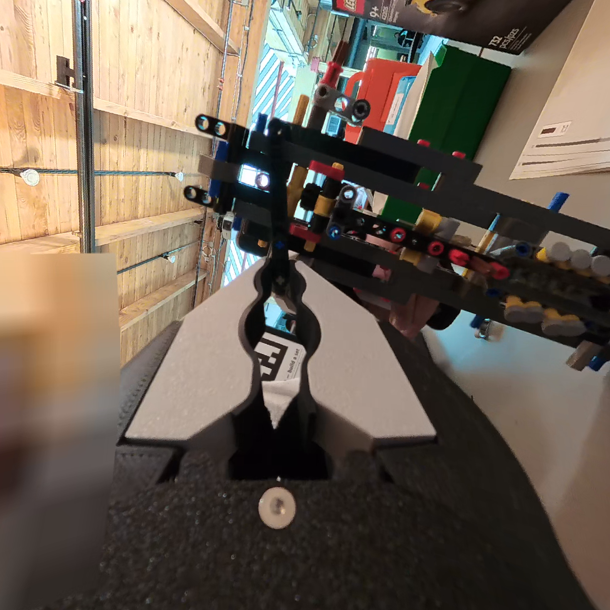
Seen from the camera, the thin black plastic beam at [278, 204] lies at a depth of 0.13 m.
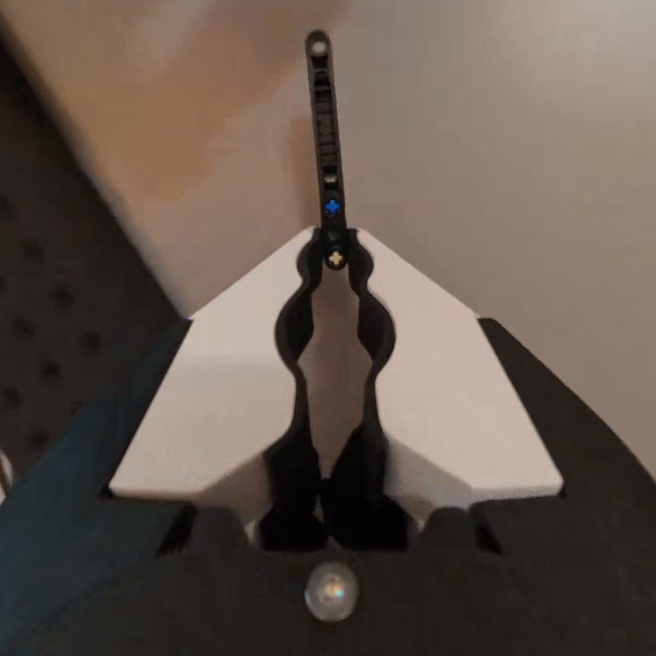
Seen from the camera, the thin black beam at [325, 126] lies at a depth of 0.13 m.
